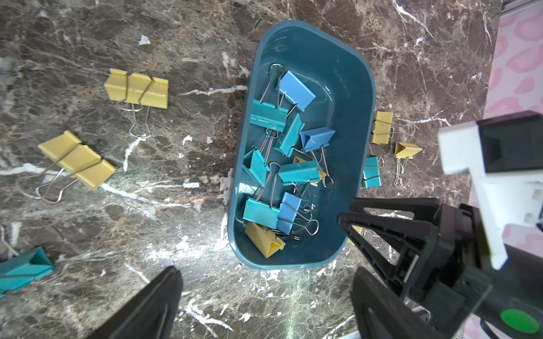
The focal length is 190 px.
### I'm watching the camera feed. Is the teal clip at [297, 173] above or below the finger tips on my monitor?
The teal clip at [297, 173] appears above the finger tips in the photo.

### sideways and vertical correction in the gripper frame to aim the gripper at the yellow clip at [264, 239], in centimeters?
Shift 0.1 cm to the left and 7.9 cm down.

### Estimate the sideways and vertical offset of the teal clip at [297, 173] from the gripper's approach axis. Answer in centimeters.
Aligning the claw with the teal clip at [297, 173] in the gripper's frame takes 4.2 cm to the right and 3.0 cm down.

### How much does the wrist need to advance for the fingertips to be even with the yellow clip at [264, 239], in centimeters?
Looks like 10.0 cm.

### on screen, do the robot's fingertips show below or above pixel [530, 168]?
In the image, the robot's fingertips are below pixel [530, 168].

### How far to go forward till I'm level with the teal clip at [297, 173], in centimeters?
About 15.8 cm.

